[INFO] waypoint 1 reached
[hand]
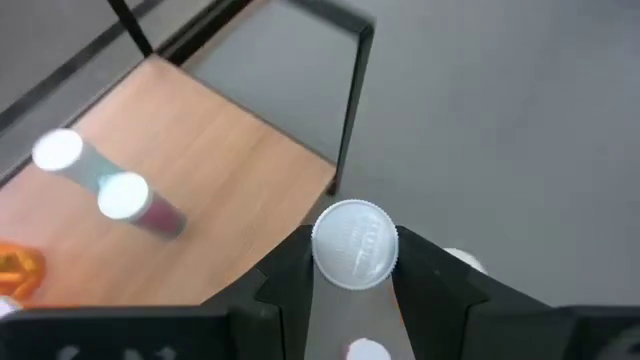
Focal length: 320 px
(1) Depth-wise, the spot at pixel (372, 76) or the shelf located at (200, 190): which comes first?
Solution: the shelf located at (200, 190)
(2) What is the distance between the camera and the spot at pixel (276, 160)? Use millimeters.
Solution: 257 mm
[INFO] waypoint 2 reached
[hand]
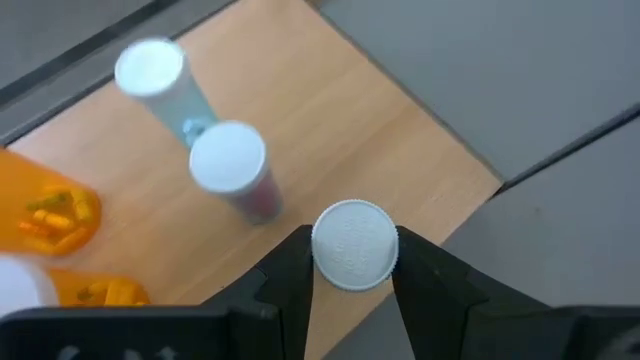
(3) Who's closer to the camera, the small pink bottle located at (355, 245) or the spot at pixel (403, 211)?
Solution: the small pink bottle located at (355, 245)
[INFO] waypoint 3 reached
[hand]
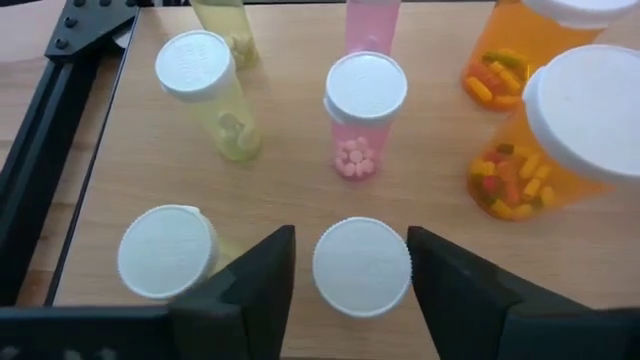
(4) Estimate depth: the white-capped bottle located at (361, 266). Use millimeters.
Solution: 87 mm
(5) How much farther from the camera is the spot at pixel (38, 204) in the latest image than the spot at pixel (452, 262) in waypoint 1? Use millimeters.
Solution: 132 mm
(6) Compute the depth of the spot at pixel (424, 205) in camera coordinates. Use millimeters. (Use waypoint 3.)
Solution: 160 mm
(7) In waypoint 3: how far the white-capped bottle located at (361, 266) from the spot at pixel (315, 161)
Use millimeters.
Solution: 91 mm
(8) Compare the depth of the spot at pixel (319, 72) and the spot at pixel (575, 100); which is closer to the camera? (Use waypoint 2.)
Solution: the spot at pixel (319, 72)
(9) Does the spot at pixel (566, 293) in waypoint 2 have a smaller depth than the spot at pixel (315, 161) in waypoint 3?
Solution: no
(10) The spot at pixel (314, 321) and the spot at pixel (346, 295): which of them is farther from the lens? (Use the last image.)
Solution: the spot at pixel (314, 321)
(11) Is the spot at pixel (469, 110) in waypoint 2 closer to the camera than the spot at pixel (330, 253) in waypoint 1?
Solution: no
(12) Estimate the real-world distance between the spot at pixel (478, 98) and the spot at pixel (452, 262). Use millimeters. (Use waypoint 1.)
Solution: 307 mm
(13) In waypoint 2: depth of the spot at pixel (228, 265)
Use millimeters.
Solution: 159 mm
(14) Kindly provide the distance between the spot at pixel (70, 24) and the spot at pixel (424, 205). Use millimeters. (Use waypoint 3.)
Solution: 279 mm
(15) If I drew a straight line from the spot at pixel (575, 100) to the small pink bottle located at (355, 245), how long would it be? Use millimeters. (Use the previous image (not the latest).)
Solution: 238 mm
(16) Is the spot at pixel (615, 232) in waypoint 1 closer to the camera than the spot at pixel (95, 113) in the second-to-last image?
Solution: no
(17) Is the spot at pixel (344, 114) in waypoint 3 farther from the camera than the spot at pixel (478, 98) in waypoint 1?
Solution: no
